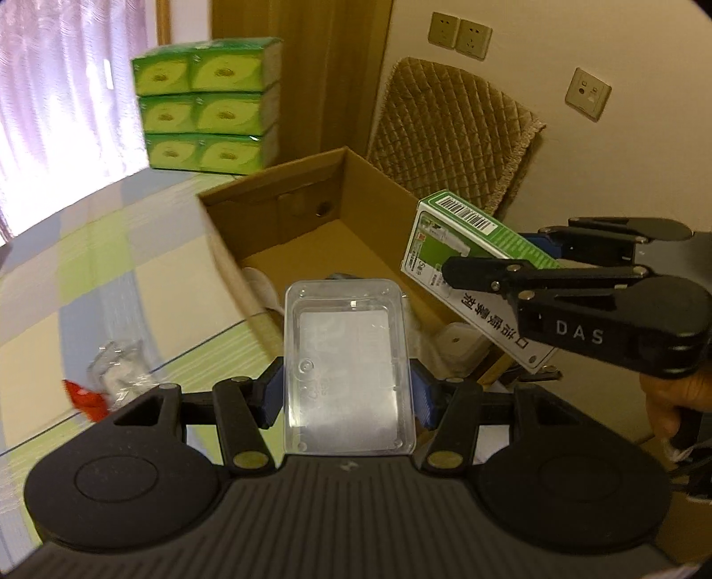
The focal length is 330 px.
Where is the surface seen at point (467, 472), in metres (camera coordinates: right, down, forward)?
(0.024, 0.039, 0.057)

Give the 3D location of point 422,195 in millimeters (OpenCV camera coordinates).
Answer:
(195, -234, 840)

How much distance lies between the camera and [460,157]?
0.71m

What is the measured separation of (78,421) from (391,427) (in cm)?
38.5

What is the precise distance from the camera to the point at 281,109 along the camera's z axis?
2.374 ft

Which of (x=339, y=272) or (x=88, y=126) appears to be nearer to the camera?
(x=339, y=272)

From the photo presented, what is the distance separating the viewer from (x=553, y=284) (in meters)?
0.12

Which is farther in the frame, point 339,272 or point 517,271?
point 339,272

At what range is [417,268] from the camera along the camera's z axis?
0.21 meters

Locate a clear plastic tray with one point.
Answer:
(347, 361)

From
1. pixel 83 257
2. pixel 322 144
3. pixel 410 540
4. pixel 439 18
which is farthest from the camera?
pixel 322 144

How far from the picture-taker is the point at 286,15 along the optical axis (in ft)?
1.76

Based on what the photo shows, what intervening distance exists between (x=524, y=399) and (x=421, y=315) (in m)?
0.35

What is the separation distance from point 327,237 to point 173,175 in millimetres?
356

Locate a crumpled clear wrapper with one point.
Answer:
[118, 370]

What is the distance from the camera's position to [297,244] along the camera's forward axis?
0.48 metres

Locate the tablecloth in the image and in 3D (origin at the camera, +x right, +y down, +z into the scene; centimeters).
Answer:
(111, 276), at (-35.3, -1.2, 40.4)

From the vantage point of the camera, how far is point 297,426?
0.383 ft

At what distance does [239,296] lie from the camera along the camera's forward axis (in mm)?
343

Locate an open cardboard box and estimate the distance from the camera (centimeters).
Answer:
(374, 196), 42.7 centimeters

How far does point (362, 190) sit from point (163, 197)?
0.37m

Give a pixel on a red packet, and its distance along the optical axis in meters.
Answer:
[85,397], 0.260 meters
